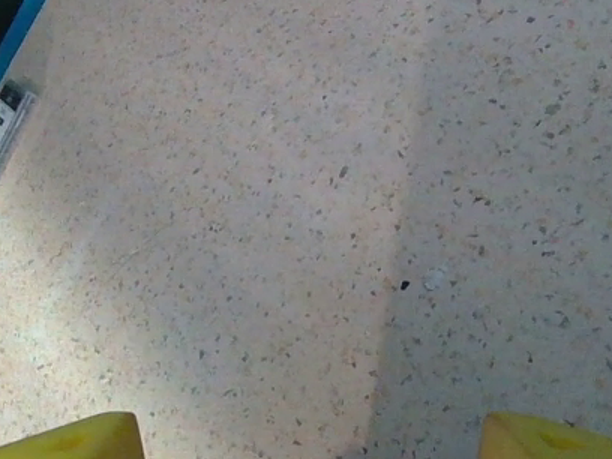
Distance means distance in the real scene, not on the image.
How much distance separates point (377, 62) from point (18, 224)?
29.2cm

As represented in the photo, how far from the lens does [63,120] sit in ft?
1.369

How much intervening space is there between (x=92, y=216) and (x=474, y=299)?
0.249 m

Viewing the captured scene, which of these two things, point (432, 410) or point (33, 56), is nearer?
point (432, 410)

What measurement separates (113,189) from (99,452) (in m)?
0.294

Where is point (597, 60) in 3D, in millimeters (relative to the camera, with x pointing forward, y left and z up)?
(197, -98, 57)

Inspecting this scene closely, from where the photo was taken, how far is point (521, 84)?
8.32 inches

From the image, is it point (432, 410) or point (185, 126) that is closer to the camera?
point (432, 410)

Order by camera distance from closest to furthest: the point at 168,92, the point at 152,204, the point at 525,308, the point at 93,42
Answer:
the point at 525,308 < the point at 152,204 < the point at 168,92 < the point at 93,42

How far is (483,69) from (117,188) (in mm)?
224

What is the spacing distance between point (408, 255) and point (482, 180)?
3.8 centimetres

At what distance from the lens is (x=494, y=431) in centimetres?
8.8

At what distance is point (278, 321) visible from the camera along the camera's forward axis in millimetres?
248

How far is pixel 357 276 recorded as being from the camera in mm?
230

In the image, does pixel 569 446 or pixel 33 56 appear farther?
pixel 33 56

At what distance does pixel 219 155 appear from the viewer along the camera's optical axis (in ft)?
0.991

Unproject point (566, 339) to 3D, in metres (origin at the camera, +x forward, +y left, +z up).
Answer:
(0.179, -0.079, -0.033)

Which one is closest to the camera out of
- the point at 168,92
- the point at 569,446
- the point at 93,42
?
the point at 569,446

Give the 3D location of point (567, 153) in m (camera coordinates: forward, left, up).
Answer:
(0.194, -0.087, 0.025)

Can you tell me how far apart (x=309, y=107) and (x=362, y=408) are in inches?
5.37

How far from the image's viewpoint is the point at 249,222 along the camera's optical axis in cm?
27.5

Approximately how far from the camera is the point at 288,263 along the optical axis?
0.831 ft

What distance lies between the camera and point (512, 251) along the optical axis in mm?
196
